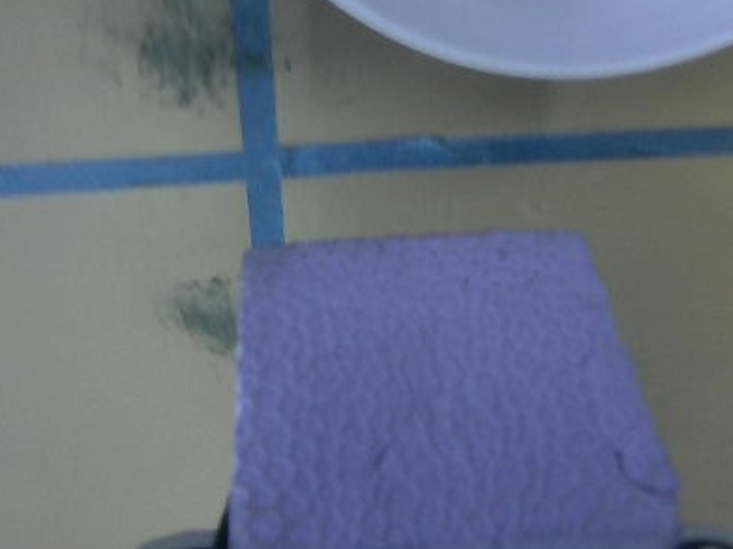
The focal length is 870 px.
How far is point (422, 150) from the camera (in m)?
0.252
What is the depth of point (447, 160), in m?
0.255
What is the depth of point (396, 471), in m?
0.112
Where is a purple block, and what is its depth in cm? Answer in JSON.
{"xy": [439, 398], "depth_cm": 12.1}
